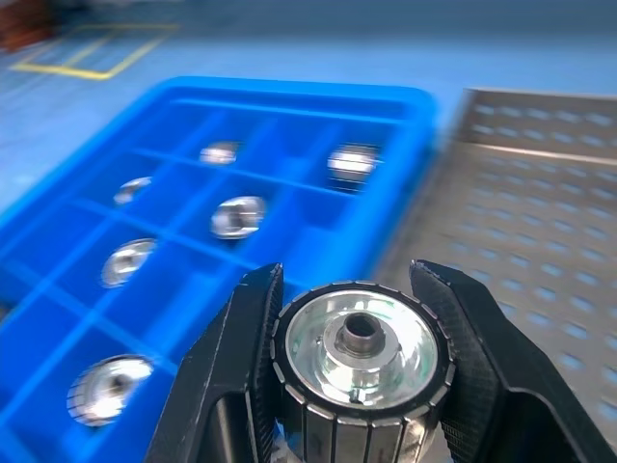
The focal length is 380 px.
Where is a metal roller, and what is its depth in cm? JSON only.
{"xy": [362, 362], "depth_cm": 6.8}
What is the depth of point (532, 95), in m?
0.229
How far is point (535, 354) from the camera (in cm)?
6.1
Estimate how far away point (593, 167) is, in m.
0.232
